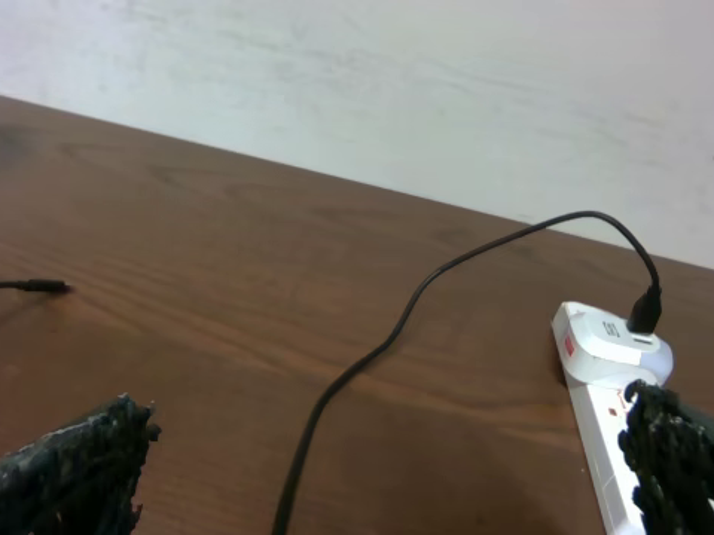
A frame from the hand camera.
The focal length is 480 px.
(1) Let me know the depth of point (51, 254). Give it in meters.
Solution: 0.396 meters
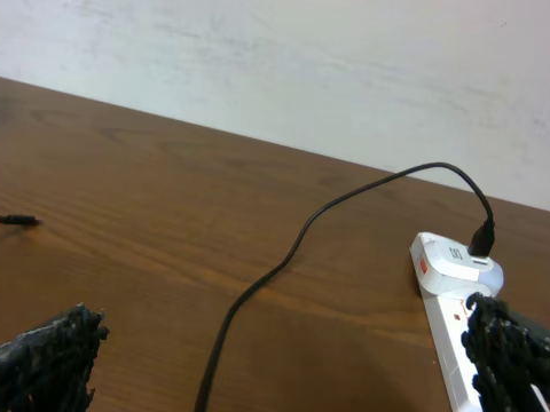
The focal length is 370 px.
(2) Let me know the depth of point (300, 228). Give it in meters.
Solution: 0.417 meters
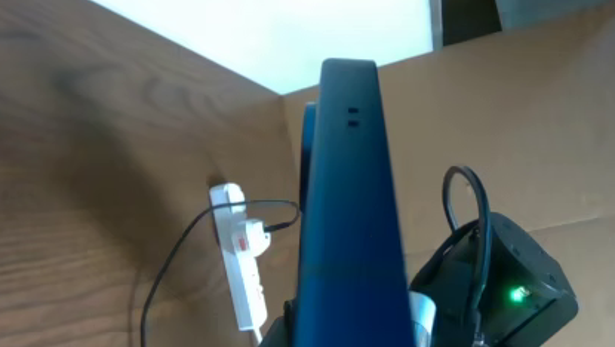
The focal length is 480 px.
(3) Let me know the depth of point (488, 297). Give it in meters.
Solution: 0.251 meters
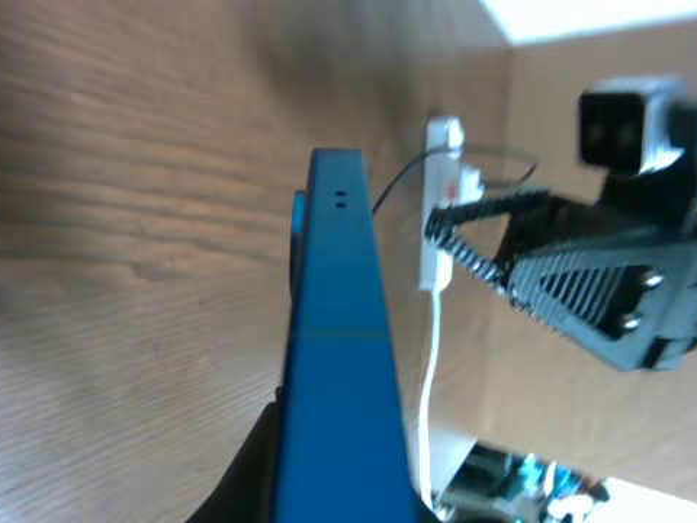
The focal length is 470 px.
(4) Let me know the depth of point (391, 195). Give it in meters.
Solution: 0.502 meters
